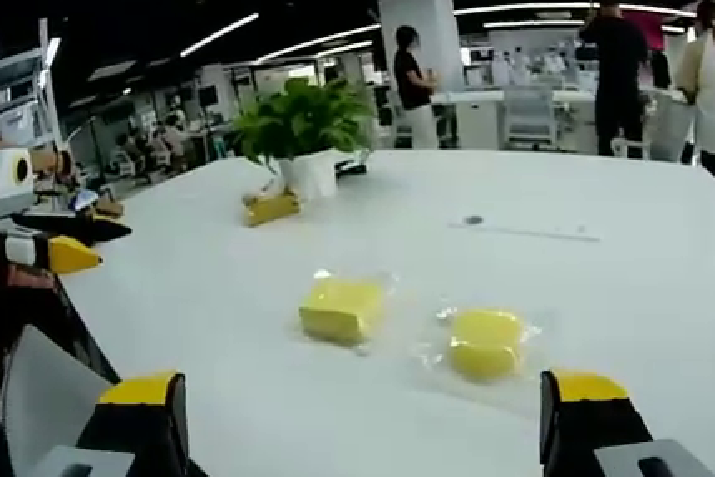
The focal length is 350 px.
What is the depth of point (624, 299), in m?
0.359
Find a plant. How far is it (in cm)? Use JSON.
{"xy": [303, 120], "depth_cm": 78.6}
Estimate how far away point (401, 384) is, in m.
0.330
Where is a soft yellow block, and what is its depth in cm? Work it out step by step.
Pixel: (340, 311)
Edge pixels: (301, 307), (379, 315)
Apparent size = √((379 − 301)² + (315 − 307)²) = 78 px
Real size ≈ 9.6 cm
Depth = focal length × real size / apparent size = 350 × 9.6 / 78 = 43.1 cm
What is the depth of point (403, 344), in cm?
38.6
